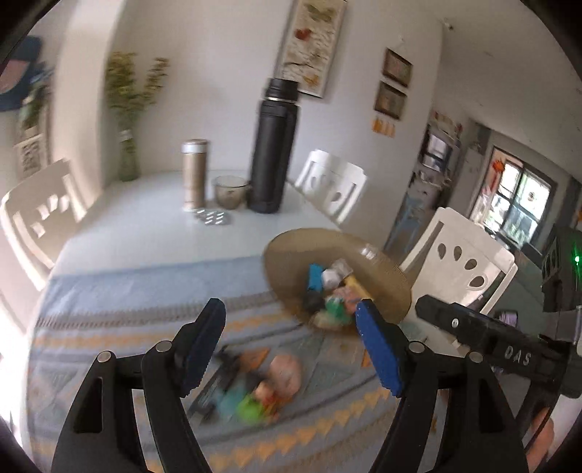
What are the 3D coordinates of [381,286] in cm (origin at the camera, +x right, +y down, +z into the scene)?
(18.5, 8.7, 41.4)

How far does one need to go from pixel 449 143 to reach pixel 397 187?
3.425 metres

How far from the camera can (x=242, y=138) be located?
0.902 meters

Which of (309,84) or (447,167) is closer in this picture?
(309,84)

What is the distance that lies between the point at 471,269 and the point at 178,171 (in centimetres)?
118.2

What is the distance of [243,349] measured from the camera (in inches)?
11.15

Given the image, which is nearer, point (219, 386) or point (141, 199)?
point (219, 386)

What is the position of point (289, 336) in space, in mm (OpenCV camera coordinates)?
(2, 141, 319)

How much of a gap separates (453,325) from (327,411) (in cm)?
20.1

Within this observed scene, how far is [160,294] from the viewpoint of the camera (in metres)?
0.326

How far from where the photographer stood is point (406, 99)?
1090 millimetres

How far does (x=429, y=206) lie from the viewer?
3987 mm

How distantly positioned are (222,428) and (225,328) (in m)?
0.152

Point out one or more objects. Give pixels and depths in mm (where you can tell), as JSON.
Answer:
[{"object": "round tan tray", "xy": [385, 276], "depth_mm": 415}, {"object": "tall black flask", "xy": [273, 149], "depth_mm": 543}, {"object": "bare table stand blister packs", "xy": [213, 217], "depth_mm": 575}, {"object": "glass cup", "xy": [227, 191]}, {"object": "patterned cloth", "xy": [120, 327], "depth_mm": 249}, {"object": "tan flask", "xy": [194, 173], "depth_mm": 533}]

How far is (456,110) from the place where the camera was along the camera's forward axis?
2924mm

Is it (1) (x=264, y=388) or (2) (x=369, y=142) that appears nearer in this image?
(1) (x=264, y=388)

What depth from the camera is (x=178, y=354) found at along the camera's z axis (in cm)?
6.7

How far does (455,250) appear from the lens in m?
0.601
